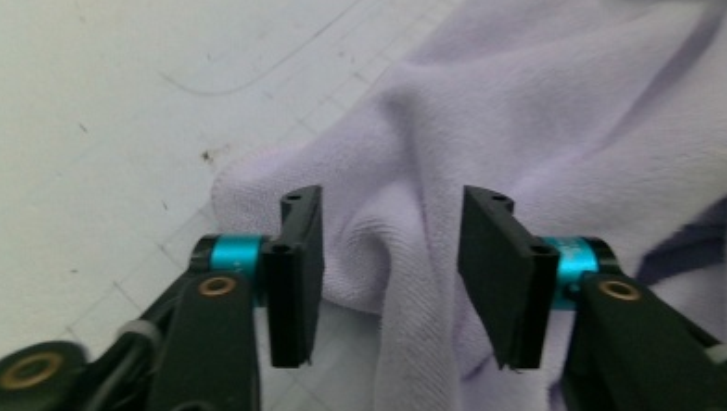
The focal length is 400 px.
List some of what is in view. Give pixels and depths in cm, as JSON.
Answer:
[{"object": "cloth", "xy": [555, 136], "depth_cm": 16.5}]

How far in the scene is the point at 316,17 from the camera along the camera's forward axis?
0.700 feet

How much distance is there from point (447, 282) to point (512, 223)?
3.9 cm

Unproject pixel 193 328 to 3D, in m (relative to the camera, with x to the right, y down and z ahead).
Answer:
(-0.025, 0.018, 0.058)

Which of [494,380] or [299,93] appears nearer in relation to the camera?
[494,380]

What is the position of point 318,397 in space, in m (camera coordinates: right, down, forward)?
(-0.015, 0.064, 0.133)

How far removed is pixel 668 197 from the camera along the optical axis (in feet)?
0.415

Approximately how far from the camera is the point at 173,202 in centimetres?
16.0

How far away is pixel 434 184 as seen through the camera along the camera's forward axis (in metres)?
0.143

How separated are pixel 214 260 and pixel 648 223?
0.132 m

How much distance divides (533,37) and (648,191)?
11.2cm

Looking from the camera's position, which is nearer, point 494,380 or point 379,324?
point 494,380

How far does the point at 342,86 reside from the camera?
0.635 feet

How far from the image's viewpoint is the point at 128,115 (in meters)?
0.176

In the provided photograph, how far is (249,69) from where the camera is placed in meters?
0.194

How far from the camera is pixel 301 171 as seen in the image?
0.498 feet

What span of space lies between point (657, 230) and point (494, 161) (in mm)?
56

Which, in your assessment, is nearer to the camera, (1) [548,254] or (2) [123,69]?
(1) [548,254]
